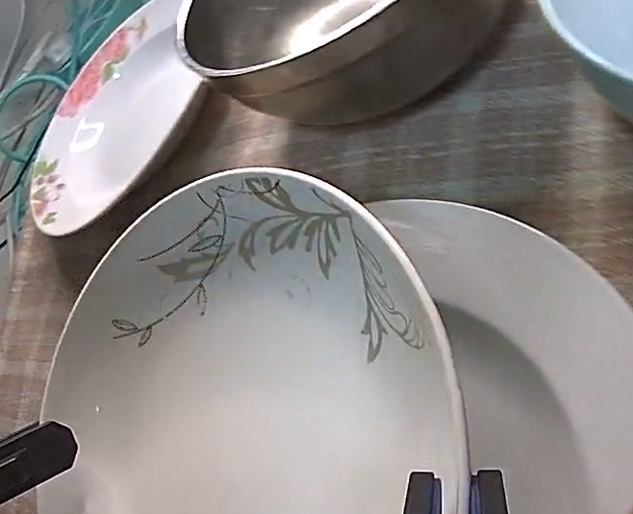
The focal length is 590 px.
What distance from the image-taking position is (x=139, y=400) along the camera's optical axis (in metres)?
0.210

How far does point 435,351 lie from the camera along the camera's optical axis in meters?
0.125

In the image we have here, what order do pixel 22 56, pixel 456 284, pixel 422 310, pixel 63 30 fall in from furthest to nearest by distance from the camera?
pixel 22 56
pixel 63 30
pixel 456 284
pixel 422 310

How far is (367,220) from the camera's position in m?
0.139

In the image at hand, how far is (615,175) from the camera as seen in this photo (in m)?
0.184

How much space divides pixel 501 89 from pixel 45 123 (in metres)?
0.519

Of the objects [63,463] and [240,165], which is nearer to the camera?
[63,463]

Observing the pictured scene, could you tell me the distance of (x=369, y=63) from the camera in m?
0.191

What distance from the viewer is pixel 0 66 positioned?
61.2cm

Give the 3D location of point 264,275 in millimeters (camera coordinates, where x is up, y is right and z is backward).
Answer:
(-6, -17, -189)

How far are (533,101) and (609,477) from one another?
143 mm

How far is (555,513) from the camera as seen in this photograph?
0.146 metres

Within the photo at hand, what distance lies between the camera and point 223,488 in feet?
0.583

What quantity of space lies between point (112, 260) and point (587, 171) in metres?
0.171

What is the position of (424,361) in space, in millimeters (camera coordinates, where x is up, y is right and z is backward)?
(-25, 25, -137)

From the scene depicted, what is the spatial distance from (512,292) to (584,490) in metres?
0.061

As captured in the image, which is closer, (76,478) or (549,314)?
(549,314)

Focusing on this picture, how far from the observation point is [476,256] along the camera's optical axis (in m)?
0.176

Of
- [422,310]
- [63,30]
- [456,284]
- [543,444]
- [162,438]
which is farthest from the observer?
[63,30]

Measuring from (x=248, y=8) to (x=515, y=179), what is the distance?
0.152 m

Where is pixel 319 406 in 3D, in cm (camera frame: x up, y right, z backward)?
(-4.2, 0.0, -16.5)

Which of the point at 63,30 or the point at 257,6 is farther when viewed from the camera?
the point at 63,30

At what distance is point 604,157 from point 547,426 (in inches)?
3.82
